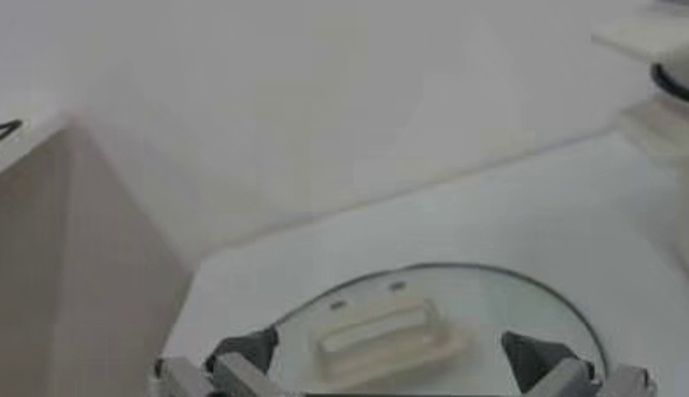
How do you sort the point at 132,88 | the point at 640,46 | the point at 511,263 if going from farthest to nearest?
the point at 132,88
the point at 511,263
the point at 640,46

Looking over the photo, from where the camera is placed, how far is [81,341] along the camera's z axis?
0.75 metres

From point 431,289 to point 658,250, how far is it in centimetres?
18.0

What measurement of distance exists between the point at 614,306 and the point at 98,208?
1.820 ft

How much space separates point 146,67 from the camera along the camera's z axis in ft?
2.01

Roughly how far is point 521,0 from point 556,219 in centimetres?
23.1

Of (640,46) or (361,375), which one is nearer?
(640,46)

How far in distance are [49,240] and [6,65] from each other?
20.4 cm

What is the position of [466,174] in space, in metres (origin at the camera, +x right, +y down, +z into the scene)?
(0.140, -0.028, 0.654)

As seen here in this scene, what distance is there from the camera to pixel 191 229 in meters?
0.69

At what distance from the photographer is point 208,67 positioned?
2.006 ft

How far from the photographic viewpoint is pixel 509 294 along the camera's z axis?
442 millimetres

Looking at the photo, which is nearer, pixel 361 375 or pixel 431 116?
pixel 361 375

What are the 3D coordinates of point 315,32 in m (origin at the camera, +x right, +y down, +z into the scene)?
(-0.029, -0.171, 0.596)

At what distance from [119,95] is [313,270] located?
282 mm

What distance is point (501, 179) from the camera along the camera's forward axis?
61.6cm

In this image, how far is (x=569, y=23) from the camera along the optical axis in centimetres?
58.8

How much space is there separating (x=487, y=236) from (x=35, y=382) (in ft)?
2.05

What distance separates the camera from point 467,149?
2.111 feet

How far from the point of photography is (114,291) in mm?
718

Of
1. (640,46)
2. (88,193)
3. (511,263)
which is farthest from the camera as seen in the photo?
(88,193)

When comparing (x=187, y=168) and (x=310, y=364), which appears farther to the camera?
(x=187, y=168)

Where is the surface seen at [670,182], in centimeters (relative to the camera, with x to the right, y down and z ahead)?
(29.5, -1.4, 50.4)
